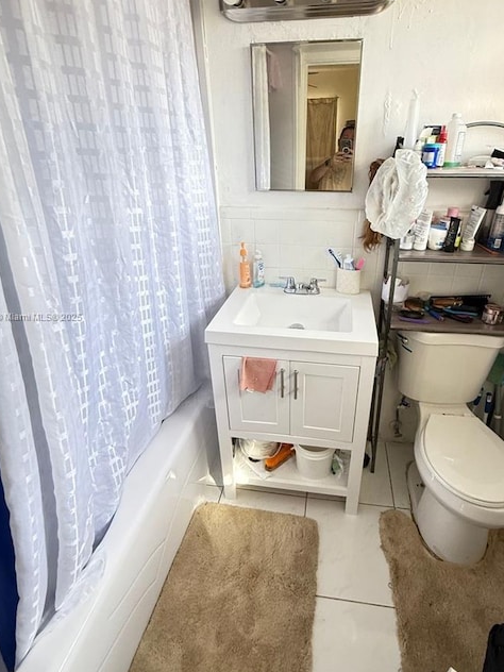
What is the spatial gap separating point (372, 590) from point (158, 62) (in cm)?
192

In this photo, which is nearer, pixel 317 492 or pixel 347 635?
pixel 347 635

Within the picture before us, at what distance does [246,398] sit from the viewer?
141 cm

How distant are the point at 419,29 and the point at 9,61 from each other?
126 cm

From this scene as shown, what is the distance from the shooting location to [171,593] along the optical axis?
53.6 inches

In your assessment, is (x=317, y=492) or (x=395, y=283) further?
(x=317, y=492)

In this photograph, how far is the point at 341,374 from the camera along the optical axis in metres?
1.26

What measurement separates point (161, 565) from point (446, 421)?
1212 millimetres

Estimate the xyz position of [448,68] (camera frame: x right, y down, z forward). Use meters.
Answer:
(0.70, -0.96, 1.18)

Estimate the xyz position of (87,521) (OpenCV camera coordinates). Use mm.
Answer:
(-406, 461, 972)

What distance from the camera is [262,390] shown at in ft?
4.37

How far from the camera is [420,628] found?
1208mm

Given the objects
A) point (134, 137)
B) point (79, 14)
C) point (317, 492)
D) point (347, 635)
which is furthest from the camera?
point (317, 492)

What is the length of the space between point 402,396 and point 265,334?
2.99 feet

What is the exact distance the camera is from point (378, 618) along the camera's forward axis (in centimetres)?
125

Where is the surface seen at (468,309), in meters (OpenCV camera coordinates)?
(0.92, -0.11, 1.44)

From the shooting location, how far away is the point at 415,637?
1.19 m

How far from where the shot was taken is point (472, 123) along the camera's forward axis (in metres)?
1.19

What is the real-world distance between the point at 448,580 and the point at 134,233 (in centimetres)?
163

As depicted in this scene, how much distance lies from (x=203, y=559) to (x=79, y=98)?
1.56m

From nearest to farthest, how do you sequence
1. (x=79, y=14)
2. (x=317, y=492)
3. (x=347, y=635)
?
(x=79, y=14), (x=347, y=635), (x=317, y=492)

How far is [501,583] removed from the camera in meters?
1.30

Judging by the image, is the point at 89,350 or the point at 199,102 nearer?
the point at 89,350
